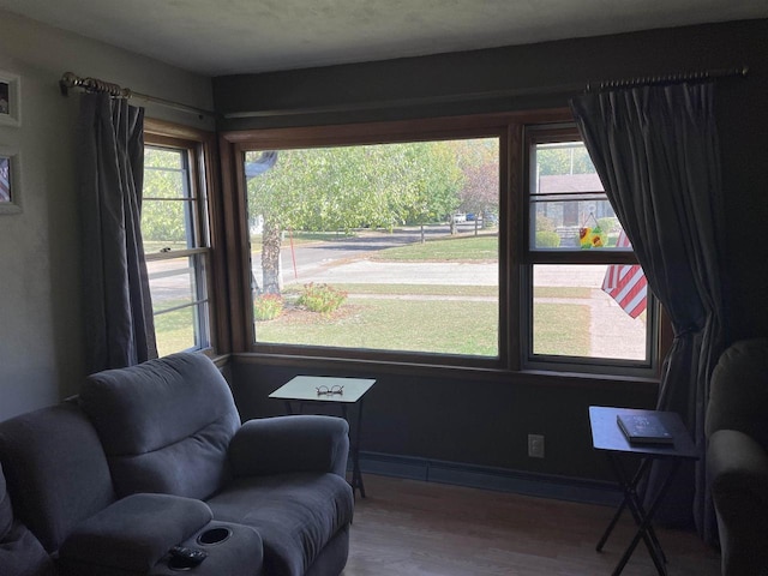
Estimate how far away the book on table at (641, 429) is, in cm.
242.2
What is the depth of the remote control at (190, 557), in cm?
179.3
